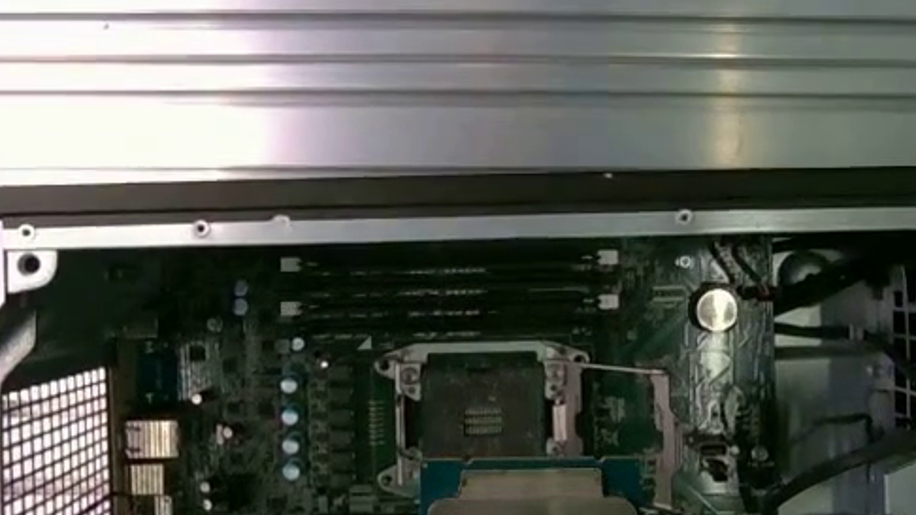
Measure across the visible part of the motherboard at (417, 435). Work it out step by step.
Real size ≈ 30.1 cm
Endpoints: (128, 446), (773, 423)
Apparent size = √((773 - 128)² + (446 - 423)²) = 645 px
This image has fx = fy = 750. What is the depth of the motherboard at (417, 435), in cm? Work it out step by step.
Depth = focal length × real size / apparent size = 750 × 30.1 / 645 = 35.0 cm
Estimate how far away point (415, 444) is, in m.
0.359
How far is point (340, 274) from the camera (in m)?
0.359
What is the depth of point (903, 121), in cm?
38.8
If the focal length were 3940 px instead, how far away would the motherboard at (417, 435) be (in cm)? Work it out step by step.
Depth = focal length × real size / apparent size = 3940 × 30.1 / 645 = 183.9 cm
